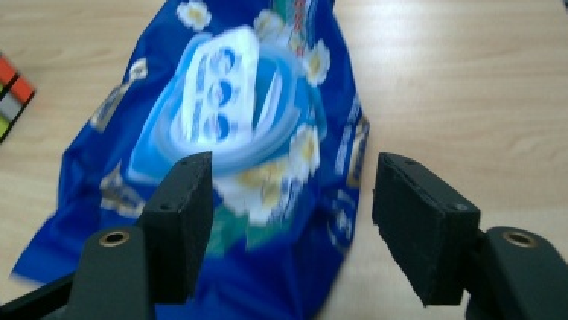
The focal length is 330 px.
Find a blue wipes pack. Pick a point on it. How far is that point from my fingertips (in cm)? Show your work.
Where the fingertips would meet: pixel (293, 176), depth ≈ 11.2 cm
Blue wipes pack: pixel (238, 87), depth ≈ 17.1 cm
Forward = object depth - fingertip depth = 17.1 - 11.2 = 5.9 cm
Right of the fingertips ≈ -2.4 cm
Down from the fingertips ≈ -4.2 cm
Distance = √(forward² + right² + down²) = √(5.9² + (-2.4)² + (-4.2)²) = 7.6 cm
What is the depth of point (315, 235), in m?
0.140
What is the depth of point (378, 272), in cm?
14.2
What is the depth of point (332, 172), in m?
0.154
